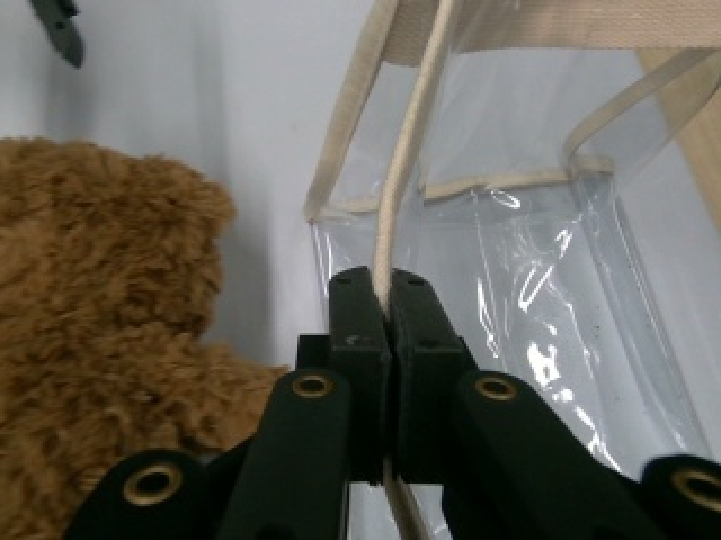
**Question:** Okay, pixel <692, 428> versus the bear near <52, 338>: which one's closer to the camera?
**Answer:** bear near <52, 338>

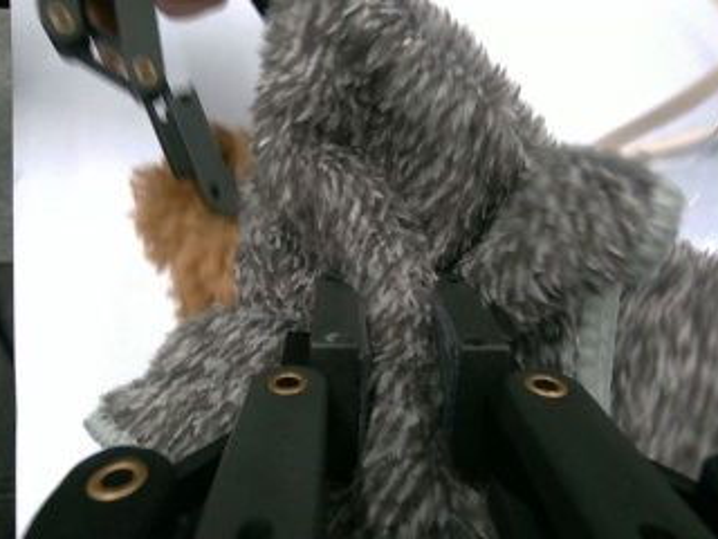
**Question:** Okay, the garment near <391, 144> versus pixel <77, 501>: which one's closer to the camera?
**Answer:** pixel <77, 501>

